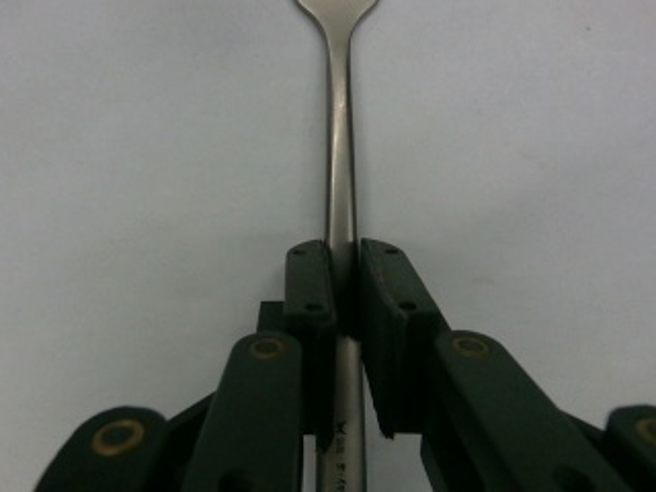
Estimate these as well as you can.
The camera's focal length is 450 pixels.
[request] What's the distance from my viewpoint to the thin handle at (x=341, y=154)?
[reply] about 0.106 metres
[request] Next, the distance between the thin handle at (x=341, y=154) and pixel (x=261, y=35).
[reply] about 0.033 metres
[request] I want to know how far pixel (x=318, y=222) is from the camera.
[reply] about 0.100 metres
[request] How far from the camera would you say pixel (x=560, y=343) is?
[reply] about 0.117 metres
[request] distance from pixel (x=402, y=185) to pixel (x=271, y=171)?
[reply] about 0.032 metres
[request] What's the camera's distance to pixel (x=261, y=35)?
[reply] about 0.103 metres
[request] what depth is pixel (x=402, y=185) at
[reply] about 0.110 metres
